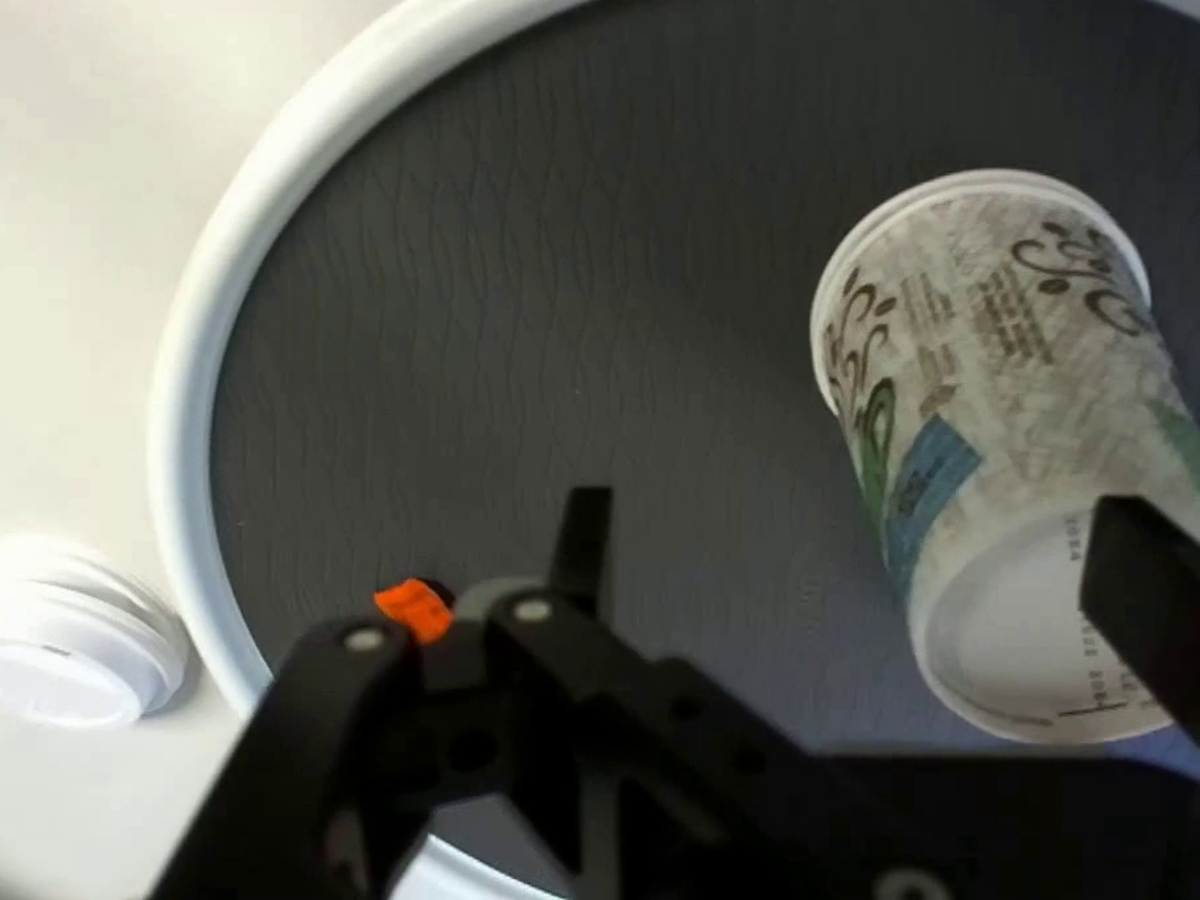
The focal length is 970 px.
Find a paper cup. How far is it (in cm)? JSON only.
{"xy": [1035, 387], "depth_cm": 18.6}
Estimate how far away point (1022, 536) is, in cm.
16.5
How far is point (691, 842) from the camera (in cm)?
8.3
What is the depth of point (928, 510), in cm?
18.4
